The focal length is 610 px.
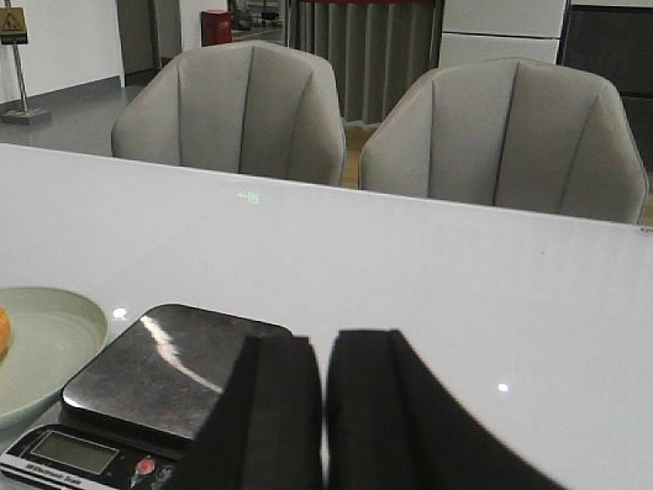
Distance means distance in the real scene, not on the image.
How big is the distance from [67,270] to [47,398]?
0.861 feet

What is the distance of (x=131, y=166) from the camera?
1.01 meters

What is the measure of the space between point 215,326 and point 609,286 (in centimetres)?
43.3

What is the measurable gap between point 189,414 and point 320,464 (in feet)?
1.18

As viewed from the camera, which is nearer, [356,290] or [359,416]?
[359,416]

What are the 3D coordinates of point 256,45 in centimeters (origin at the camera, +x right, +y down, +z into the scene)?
(-15.1, -42.8, 127.8)

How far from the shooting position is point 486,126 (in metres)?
1.15

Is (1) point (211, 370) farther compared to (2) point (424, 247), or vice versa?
(2) point (424, 247)

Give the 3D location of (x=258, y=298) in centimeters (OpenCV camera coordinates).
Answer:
(-7.1, 5.5, 63.2)

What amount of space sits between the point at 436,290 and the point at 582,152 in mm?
552

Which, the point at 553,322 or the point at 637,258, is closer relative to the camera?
the point at 553,322

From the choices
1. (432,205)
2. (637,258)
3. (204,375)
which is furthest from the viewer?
(432,205)

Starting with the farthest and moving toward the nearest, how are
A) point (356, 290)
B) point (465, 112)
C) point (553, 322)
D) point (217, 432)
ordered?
1. point (465, 112)
2. point (356, 290)
3. point (553, 322)
4. point (217, 432)

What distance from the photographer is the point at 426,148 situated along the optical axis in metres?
1.16

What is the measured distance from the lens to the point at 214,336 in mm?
501

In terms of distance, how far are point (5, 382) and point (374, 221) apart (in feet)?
1.59

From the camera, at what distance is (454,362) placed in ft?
1.79

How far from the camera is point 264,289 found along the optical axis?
64.9 cm

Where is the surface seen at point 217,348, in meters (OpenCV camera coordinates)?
(-0.086, 0.082, 0.486)

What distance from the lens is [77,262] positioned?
694mm

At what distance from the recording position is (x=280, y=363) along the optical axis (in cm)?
10.0

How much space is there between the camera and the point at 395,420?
9.0cm

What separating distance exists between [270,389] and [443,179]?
111.4 cm
